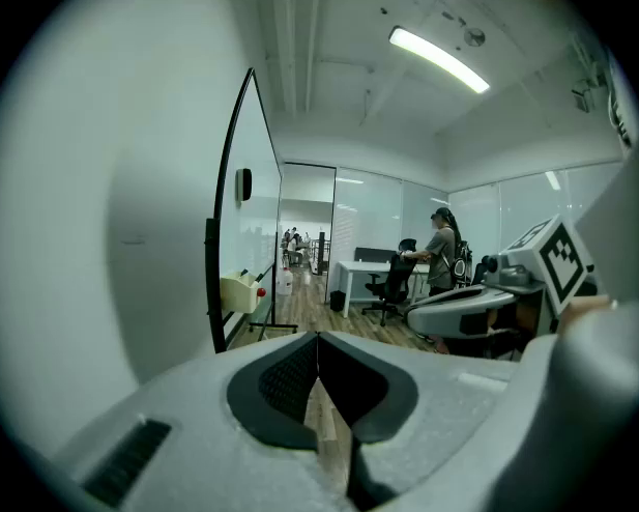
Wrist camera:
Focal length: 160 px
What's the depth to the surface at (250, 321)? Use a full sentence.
From the viewpoint of this photo, the surface at (250, 321) is 185.8 centimeters away.
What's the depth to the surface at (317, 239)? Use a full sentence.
From the viewpoint of this photo, the surface at (317, 239) is 325.6 centimeters away.
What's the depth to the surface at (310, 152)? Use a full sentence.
From the viewpoint of this photo, the surface at (310, 152) is 235.8 centimeters away.
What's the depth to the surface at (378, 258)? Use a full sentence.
From the viewpoint of this photo, the surface at (378, 258) is 271.9 centimeters away.
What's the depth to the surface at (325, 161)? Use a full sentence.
From the viewpoint of this photo, the surface at (325, 161) is 240.7 centimeters away.
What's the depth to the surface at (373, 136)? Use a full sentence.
From the viewpoint of this photo, the surface at (373, 136) is 240.5 centimeters away.
